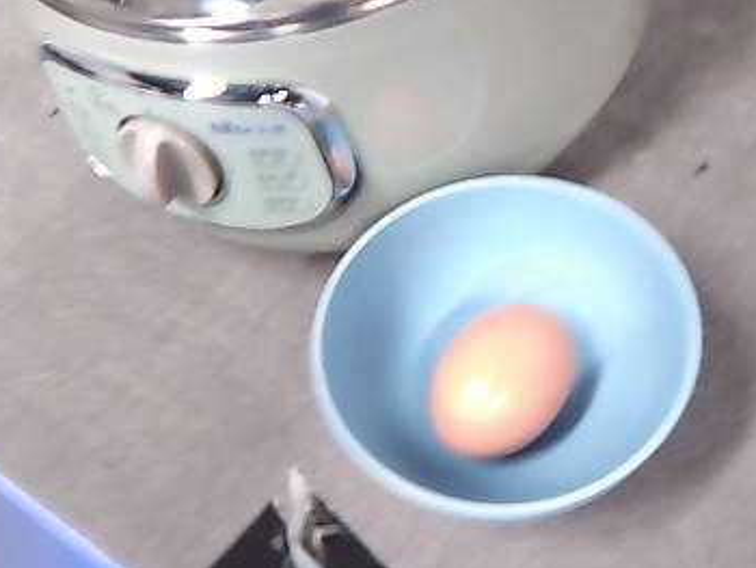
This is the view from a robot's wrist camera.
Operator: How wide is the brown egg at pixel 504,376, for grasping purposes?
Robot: Around 5.6 cm.
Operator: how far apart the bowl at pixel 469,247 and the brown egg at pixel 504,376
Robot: Around 5.8 cm.
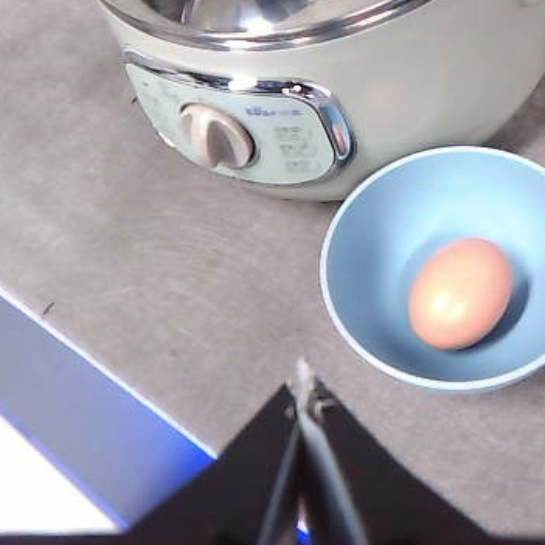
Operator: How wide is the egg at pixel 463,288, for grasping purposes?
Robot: Around 4.3 cm.
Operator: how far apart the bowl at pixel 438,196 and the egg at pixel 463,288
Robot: Around 5.7 cm.
